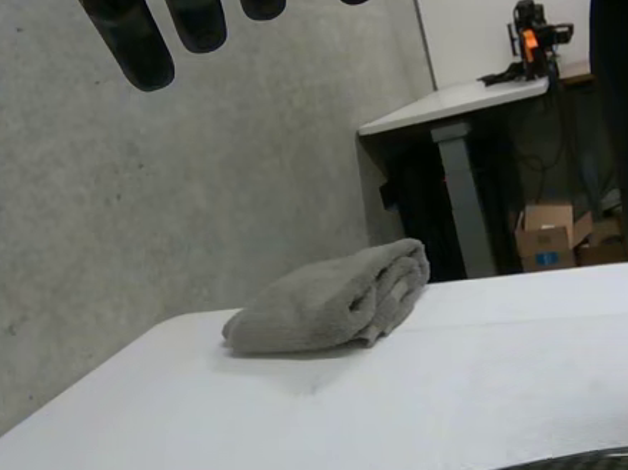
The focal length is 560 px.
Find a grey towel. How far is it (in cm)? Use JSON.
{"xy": [334, 297], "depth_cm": 59.6}
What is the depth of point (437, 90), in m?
2.732
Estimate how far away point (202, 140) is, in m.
1.074
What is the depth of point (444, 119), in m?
1.837
